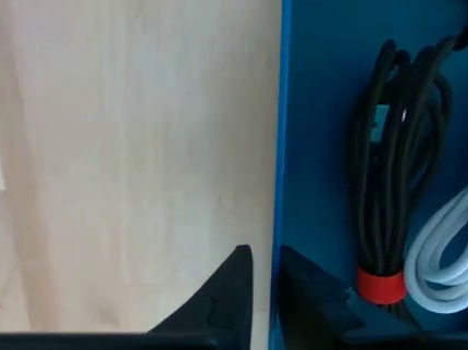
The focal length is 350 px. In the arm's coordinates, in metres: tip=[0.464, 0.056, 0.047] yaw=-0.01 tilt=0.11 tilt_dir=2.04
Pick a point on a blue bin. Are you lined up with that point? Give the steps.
Blue bin: pixel (336, 30)
Spot straight below the gripper: (263, 207)
Gap right in the picture ≈ 0.025 m
Gap up in the picture ≈ 0.073 m
Picture right, in the arm's axes = (cos(yaw), sin(yaw)) = (cos(-0.01), sin(-0.01)) = (1.000, -0.010)
Picture up, in the arm's axes = (-sin(yaw), cos(yaw)) = (0.010, 1.000)
Move = gap right · picture right + gap up · picture up = 0.025 · (1.000, -0.010) + 0.073 · (0.010, 1.000) = (0.026, 0.073) m
Goal = tip + move = (0.464, 0.056) + (0.026, 0.073) = (0.490, 0.129) m
Distance to move = √(0.026² + 0.073²) = 0.077 m
Lined up (within 0.02 m)? 0.077 ≥ 0.02, so no
